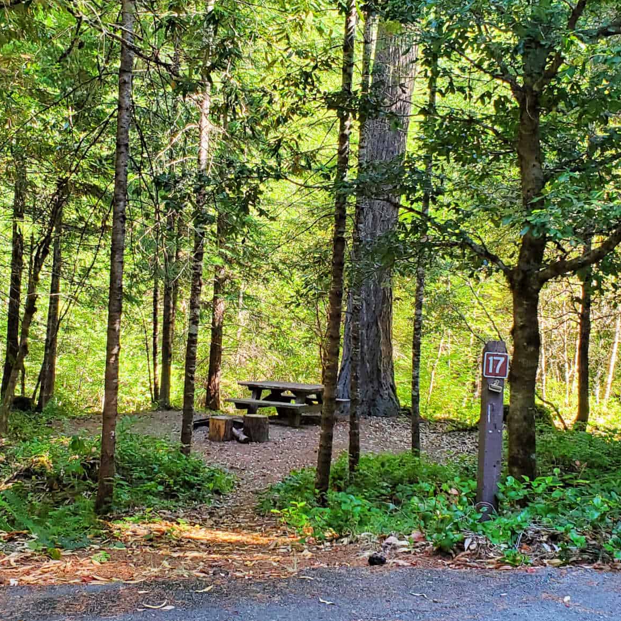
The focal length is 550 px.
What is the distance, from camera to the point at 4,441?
29.8ft

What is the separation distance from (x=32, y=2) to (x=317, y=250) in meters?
4.80

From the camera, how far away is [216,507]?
713 centimetres

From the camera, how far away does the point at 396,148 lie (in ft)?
42.3

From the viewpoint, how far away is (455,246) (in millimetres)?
5986

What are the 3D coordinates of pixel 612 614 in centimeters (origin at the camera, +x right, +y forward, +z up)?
(168, 306, -170)

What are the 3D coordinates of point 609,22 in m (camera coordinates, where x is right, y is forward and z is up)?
(3.14, 5.74, 3.02)

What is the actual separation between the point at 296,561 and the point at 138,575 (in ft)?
4.04

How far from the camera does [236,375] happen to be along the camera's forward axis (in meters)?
20.2

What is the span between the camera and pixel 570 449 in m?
8.58

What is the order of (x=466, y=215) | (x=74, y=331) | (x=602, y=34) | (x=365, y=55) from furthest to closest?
(x=74, y=331) > (x=365, y=55) > (x=466, y=215) > (x=602, y=34)

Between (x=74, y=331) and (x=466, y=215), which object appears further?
(x=74, y=331)

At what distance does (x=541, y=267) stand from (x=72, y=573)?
17.7ft

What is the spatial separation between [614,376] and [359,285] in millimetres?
15297

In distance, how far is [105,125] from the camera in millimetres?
6023

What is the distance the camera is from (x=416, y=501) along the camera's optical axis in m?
4.92

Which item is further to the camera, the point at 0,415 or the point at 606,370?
the point at 606,370

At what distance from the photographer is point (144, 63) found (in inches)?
309

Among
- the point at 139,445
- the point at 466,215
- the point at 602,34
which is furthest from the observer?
the point at 139,445

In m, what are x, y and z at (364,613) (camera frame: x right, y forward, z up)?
(0.31, 3.13, -1.73)

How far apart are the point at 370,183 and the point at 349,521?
3572mm

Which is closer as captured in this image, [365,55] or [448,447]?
[365,55]

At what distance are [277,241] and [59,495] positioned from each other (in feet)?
28.1
